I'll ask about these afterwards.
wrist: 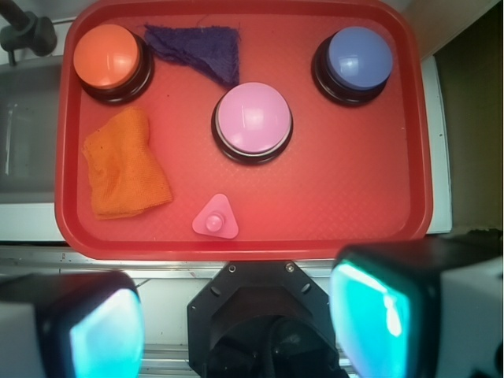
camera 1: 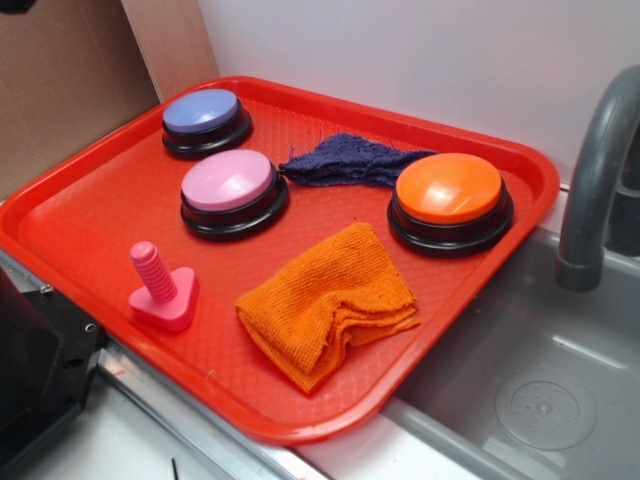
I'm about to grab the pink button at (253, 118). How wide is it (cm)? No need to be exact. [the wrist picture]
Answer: About 8 centimetres.
